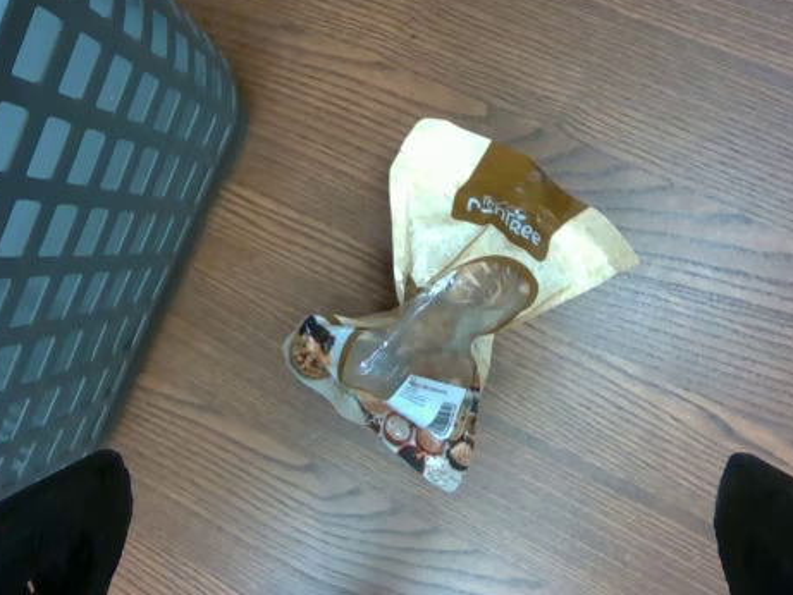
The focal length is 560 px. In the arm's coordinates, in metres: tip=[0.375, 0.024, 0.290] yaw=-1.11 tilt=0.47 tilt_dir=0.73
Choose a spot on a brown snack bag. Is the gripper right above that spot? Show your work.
Brown snack bag: pixel (504, 248)
Spot straight below the gripper: (470, 340)
Offset right in the picture ≈ 0.021 m
Offset up in the picture ≈ 0.056 m
Picture right, in the arm's axes = (cos(yaw), sin(yaw)) = (cos(-1.11), sin(-1.11)) = (0.445, -0.896)
Picture up, in the arm's axes = (-sin(yaw), cos(yaw)) = (0.896, 0.445)
Move = offset right · picture right + offset up · picture up = 0.021 · (0.445, -0.896) + 0.056 · (0.896, 0.445) = (0.060, 0.006) m
Goal = tip + move = (0.375, 0.024) + (0.060, 0.006) = (0.435, 0.030) m
Length of the move = √(0.060² + 0.006²) = 0.060 m
Lined up (within 0.02 m)? 0.060 ≥ 0.02, so no
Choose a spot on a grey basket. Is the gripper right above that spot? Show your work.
Grey basket: pixel (57, 114)
Spot straight below the gripper: (470, 340)
Offset right in the picture ≈ -0.171 m
Offset up in the picture ≈ 0.106 m
Picture right, in the arm's axes = (cos(yaw), sin(yaw)) = (cos(-1.11), sin(-1.11)) = (0.445, -0.896)
Picture up, in the arm's axes = (-sin(yaw), cos(yaw)) = (0.896, 0.445)
Move = offset right · picture right + offset up · picture up = -0.171 · (0.445, -0.896) + 0.106 · (0.896, 0.445) = (0.019, 0.200) m
Goal = tip + move = (0.375, 0.024) + (0.019, 0.200) = (0.394, 0.224) m
Length of the move = √(0.019² + 0.200²) = 0.201 m
Lined up (within 0.02 m)? 0.201 ≥ 0.02, so no
